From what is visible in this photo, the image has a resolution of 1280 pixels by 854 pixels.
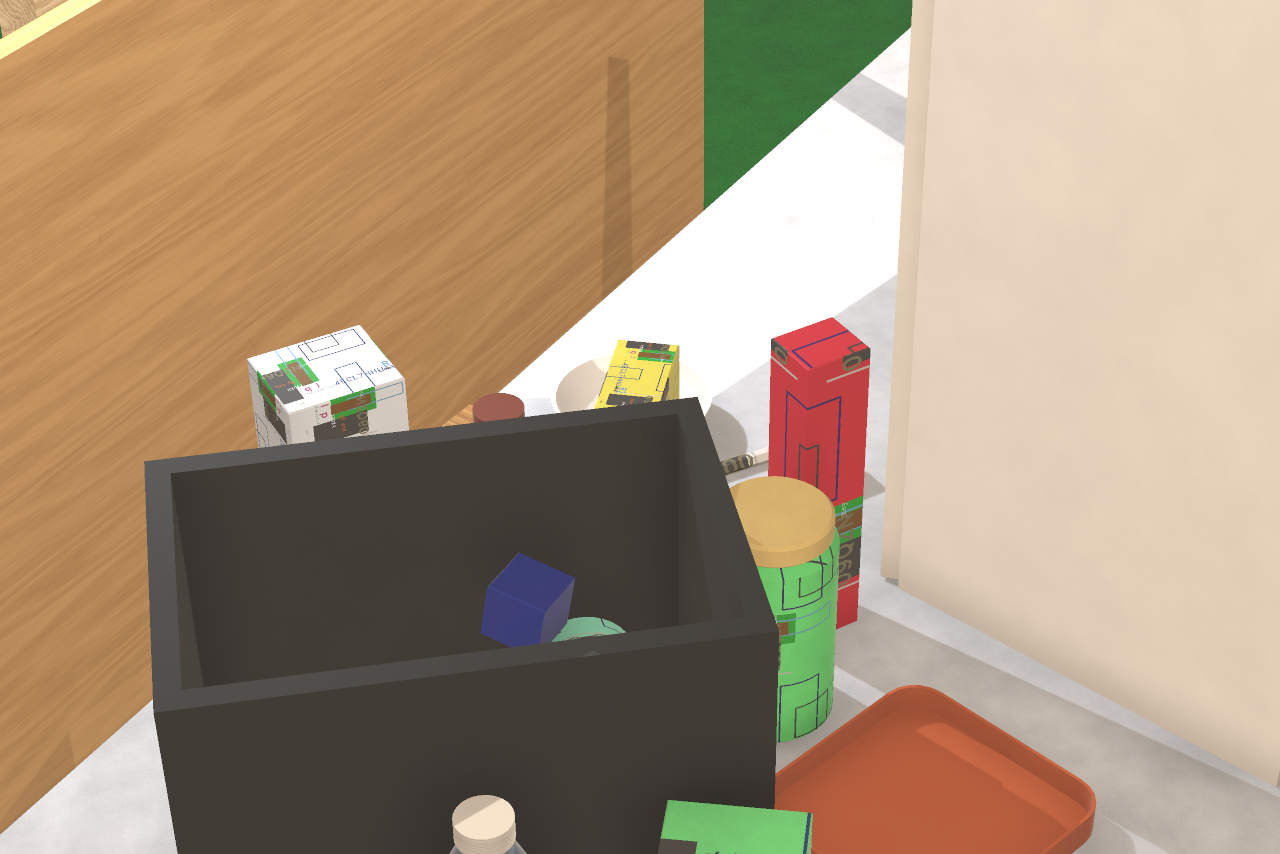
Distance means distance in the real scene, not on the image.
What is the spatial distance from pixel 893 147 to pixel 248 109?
1.699ft

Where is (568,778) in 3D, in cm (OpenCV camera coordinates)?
(-3.6, 17.5, 124.6)

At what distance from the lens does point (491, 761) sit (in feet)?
4.03

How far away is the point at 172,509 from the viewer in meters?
1.30

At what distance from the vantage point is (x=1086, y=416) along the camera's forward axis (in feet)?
4.60

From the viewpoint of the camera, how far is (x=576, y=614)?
143.0 centimetres

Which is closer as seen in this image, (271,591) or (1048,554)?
(271,591)

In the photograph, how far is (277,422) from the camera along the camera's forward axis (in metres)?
1.40

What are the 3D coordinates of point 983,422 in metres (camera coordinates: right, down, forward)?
(0.200, -0.003, 1.461)

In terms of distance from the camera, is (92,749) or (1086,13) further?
(92,749)

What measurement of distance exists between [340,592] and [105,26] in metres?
0.55

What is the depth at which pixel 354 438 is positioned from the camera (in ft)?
4.42

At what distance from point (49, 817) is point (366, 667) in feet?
1.07

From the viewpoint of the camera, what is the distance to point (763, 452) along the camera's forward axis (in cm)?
168.3

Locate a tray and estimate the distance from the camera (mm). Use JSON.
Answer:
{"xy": [933, 785], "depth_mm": 1434}

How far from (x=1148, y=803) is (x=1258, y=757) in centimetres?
7.0

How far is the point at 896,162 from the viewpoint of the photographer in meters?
2.01
